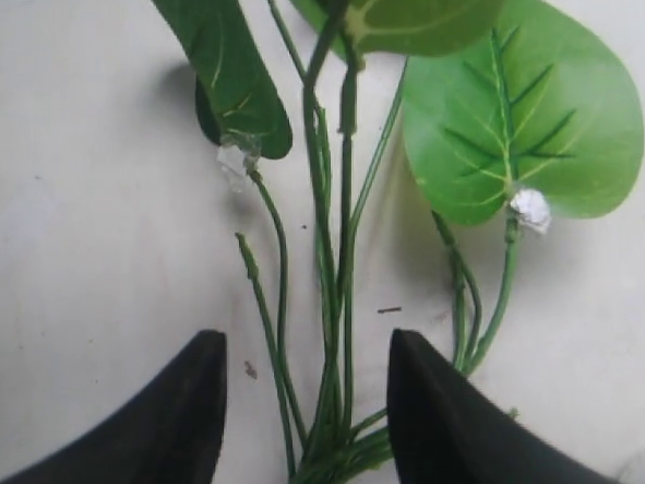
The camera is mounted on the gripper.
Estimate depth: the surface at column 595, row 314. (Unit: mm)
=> The surface at column 595, row 314 sits about 227 mm away.
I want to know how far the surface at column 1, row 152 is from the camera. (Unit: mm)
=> Depth: 254 mm.
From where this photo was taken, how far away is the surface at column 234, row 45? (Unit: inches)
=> Its depth is about 7.5 in.
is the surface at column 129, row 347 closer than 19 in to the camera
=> Yes
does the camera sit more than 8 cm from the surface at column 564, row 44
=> Yes
